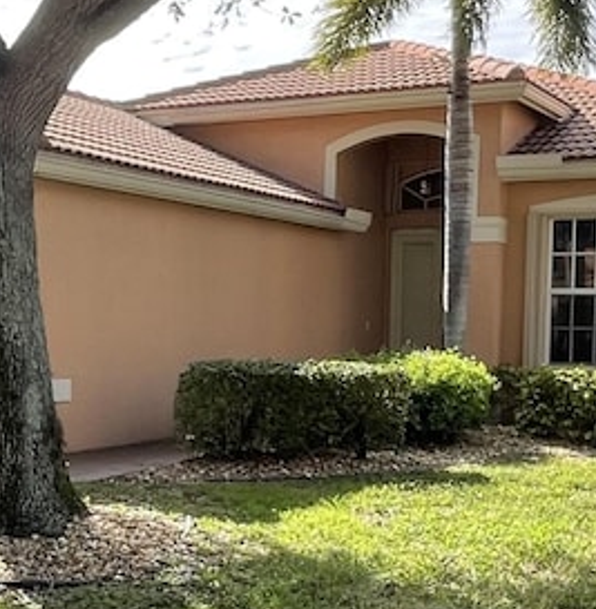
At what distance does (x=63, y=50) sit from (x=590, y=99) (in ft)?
41.6

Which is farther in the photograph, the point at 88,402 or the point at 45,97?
the point at 88,402

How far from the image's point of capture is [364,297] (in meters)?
18.4

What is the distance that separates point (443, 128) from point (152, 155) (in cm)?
461

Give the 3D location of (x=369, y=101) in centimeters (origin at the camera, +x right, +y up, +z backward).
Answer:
(112, 319, -1649)

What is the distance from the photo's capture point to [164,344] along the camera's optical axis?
1340 cm

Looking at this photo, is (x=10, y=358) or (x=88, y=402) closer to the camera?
(x=10, y=358)

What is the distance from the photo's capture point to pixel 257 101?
17455 mm

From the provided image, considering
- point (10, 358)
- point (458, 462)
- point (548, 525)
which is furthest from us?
point (458, 462)

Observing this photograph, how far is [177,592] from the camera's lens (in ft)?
20.4

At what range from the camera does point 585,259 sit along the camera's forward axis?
52.4ft

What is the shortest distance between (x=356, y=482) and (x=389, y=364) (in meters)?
2.40

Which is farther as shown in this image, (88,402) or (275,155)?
(275,155)

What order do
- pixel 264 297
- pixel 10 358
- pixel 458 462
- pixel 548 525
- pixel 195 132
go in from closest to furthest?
pixel 10 358
pixel 548 525
pixel 458 462
pixel 264 297
pixel 195 132

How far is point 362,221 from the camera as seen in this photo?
687 inches

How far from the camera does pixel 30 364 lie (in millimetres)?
6957

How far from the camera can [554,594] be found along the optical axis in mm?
6490

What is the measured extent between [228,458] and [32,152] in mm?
5007

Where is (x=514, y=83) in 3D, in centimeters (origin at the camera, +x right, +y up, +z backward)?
(310, 318, -1511)

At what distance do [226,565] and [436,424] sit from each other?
587 centimetres

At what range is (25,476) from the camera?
7.00m

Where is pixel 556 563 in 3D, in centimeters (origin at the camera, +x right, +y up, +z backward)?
(171, -170, -724)

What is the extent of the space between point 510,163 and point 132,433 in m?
6.88
